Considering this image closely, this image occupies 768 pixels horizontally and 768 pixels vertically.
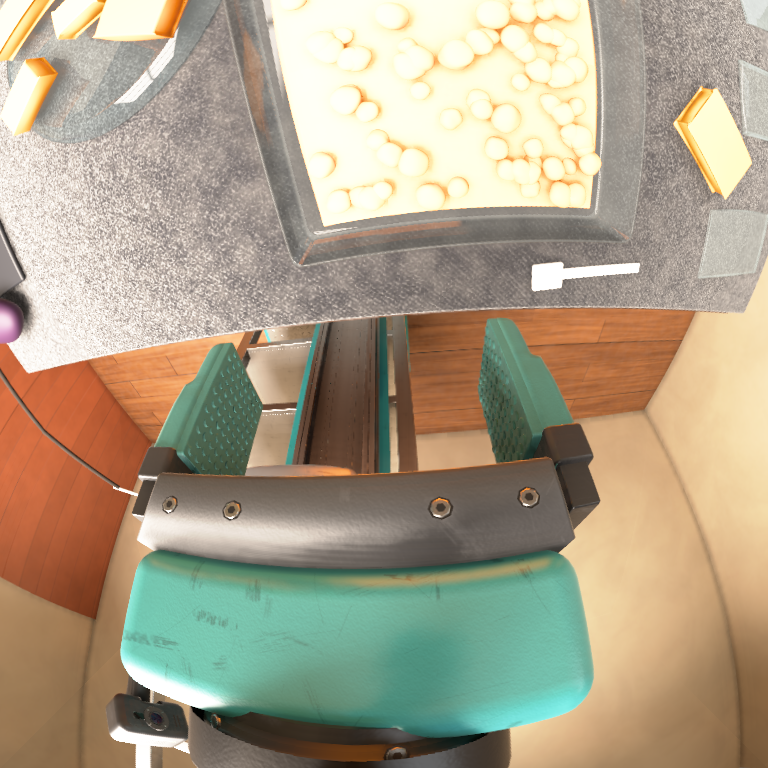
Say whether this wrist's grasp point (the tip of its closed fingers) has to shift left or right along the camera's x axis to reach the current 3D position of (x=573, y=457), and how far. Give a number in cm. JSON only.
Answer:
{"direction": "right", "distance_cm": 5.4}

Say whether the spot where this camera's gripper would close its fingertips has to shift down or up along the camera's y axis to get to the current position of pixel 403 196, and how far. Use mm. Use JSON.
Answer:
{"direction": "up", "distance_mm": 214}

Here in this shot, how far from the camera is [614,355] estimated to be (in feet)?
4.97

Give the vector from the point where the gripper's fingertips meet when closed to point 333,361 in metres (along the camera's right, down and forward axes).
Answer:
(-0.126, -0.053, 0.762)

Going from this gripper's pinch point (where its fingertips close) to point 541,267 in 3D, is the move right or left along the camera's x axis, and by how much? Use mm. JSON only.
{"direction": "right", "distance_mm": 240}

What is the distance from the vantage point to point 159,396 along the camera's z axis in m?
1.70

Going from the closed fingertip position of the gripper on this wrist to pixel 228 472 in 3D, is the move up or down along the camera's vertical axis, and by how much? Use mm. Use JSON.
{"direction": "down", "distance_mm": 38}

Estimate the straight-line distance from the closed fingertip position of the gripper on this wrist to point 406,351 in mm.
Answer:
773

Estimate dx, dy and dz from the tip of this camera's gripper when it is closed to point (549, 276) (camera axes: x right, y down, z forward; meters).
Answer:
(0.258, -0.155, 0.317)

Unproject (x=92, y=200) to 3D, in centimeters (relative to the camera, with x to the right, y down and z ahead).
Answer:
(-45.3, -28.5, 32.7)

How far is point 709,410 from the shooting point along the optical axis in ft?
4.00

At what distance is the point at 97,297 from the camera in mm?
450

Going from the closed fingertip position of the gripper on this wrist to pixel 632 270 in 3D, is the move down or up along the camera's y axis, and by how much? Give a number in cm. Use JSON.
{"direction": "up", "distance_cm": 18.1}

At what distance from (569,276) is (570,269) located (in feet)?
0.04

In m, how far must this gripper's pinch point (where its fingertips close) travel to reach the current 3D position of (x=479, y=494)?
0.08

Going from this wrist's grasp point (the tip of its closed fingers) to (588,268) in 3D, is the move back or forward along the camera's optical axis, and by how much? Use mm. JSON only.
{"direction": "forward", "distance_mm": 305}

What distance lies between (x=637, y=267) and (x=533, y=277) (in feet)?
0.66

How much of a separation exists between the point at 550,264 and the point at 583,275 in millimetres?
68

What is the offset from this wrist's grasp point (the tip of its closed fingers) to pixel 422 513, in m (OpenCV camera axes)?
(0.016, 0.031, -0.071)

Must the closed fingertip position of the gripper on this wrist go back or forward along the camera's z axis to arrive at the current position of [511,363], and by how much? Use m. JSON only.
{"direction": "back", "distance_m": 0.034}
